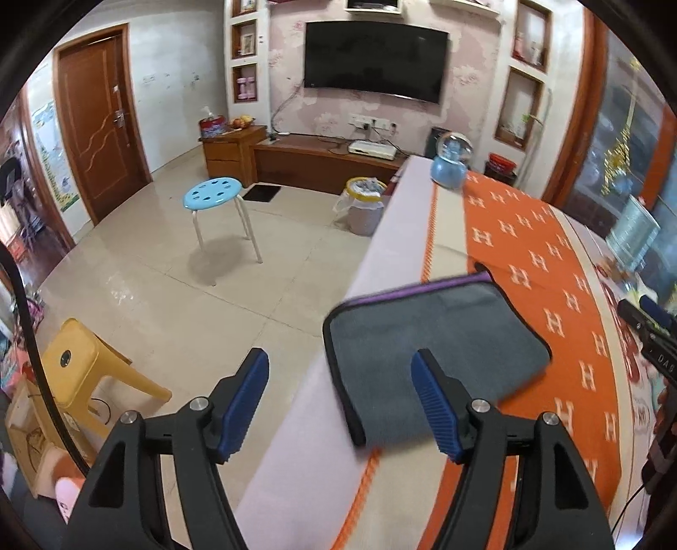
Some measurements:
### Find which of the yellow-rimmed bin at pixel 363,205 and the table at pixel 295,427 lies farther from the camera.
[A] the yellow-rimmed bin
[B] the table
A

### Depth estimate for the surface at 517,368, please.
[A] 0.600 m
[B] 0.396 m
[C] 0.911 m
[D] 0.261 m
D

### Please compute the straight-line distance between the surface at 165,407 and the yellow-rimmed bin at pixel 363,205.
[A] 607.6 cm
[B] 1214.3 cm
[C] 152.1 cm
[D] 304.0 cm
C

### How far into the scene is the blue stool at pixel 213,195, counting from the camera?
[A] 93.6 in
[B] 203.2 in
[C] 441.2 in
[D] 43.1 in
D

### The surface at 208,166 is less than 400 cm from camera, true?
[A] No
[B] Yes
B

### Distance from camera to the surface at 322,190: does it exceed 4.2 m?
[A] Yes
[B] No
B

